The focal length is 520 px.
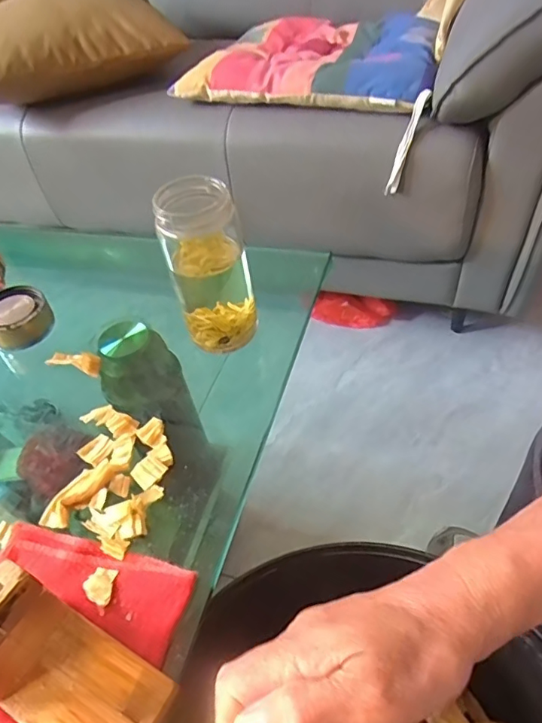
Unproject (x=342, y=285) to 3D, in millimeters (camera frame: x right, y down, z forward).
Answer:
(141, -151, 1022)

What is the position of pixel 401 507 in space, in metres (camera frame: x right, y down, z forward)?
(0.214, 0.238, 0.837)

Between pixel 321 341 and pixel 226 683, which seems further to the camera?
pixel 321 341

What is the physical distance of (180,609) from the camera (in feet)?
1.130

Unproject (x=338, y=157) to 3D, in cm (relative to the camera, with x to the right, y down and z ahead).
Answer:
(10.4, -31.4, 79.9)

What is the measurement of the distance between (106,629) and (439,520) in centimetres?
61.6

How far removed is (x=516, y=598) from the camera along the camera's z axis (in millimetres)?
241

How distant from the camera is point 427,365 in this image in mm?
1017

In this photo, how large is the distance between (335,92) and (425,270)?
34.1 cm

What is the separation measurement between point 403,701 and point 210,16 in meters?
1.423

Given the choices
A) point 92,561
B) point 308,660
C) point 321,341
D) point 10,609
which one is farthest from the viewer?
point 321,341

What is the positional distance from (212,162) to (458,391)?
60.9 cm

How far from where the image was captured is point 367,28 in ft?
3.214

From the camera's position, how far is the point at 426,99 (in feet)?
2.381

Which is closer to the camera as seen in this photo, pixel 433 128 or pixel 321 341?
pixel 433 128

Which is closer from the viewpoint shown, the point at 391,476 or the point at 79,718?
the point at 79,718

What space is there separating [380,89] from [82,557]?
2.428 feet

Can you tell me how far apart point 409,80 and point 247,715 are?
0.781m

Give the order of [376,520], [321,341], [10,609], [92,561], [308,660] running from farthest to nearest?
[321,341]
[376,520]
[92,561]
[10,609]
[308,660]

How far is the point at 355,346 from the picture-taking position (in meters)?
1.068

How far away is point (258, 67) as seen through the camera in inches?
31.54

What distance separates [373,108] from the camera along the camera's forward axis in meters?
0.758

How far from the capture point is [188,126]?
88.5cm
